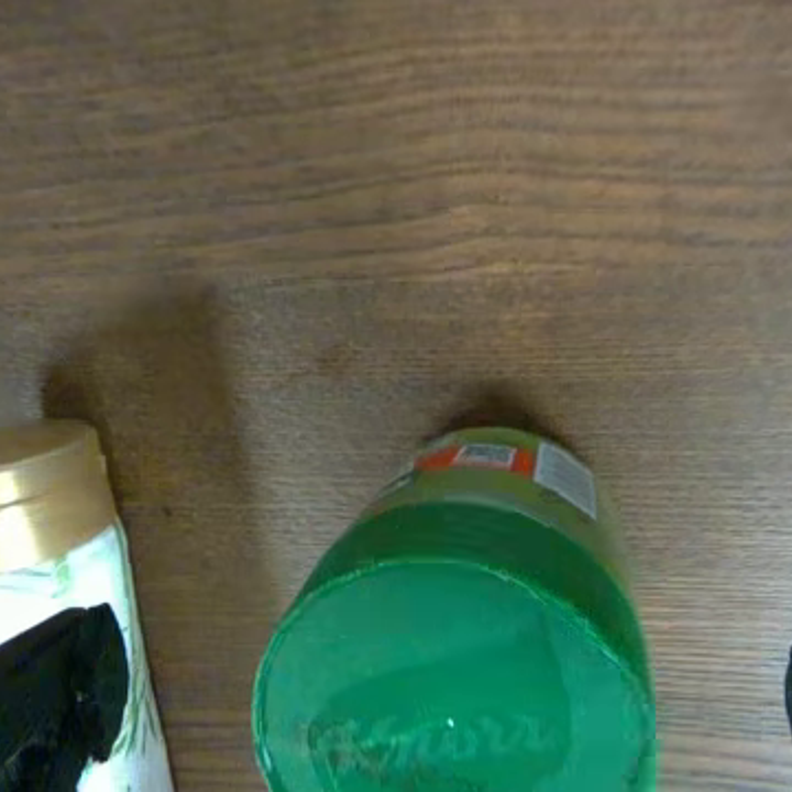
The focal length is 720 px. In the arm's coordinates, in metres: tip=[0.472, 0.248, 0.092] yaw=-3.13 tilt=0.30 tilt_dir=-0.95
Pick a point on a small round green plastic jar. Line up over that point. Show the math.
Small round green plastic jar: at (456, 658)
Spot straight below the gripper: (455, 601)
Error right in the image ≈ 0.000 m
Error up in the image ≈ -0.009 m
Image right, in the arm's axes = (cos(yaw), sin(yaw)) = (cos(-3.13), sin(-3.13)) = (-1.000, -0.012)
Image up, in the arm's axes = (-sin(yaw), cos(yaw)) = (0.012, -1.000)
Move = error right × image right + error up × image up = 0.000 × (-1.000, -0.012) + (-0.009) × (0.012, -1.000) = (0.000, 0.009) m
Target = tip + move = (0.472, 0.248) + (0.000, 0.009) = (0.472, 0.257) m
Distance to move = √(0.000² + 0.009²) = 0.009 m
Already lined up (within 0.02 m)? 0.009 < 0.02, so yes
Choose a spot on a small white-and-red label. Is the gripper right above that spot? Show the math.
Small white-and-red label: at (498, 458)
Spot straight below the gripper: (455, 601)
Error right in the image ≈ 0.001 m
Error up in the image ≈ 0.010 m
Image right, in the arm's axes = (cos(yaw), sin(yaw)) = (cos(-3.13), sin(-3.13)) = (-1.000, -0.012)
Image up, in the arm's axes = (-sin(yaw), cos(yaw)) = (0.012, -1.000)
Move = error right × image right + error up × image up = 0.001 × (-1.000, -0.012) + 0.010 × (0.012, -1.000) = (-0.001, -0.010) m
Target = tip + move = (0.472, 0.248) + (-0.001, -0.010) = (0.471, 0.238) m
Distance to move = √((-0.001)² + (-0.010)²) = 0.010 m
Lined up (within 0.02 m)? 0.010 < 0.02, so yes
